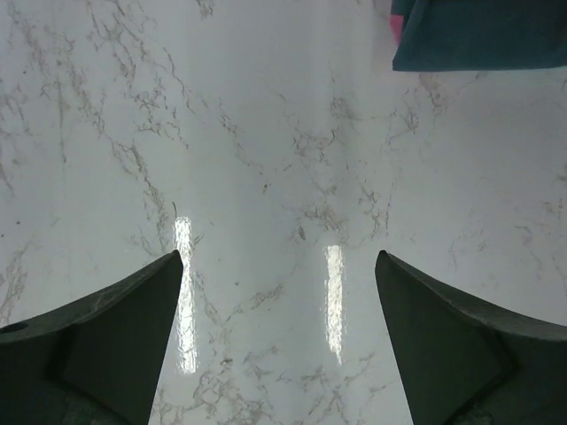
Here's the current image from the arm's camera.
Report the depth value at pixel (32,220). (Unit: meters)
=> Roughly 0.351 m
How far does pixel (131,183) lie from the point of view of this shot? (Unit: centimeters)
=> Roughly 34.1 cm
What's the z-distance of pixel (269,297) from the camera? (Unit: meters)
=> Roughly 0.339 m
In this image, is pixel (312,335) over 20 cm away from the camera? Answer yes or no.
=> Yes
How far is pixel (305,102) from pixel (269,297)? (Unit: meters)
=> Roughly 0.190 m
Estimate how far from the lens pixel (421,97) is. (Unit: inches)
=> Roughly 12.4 in
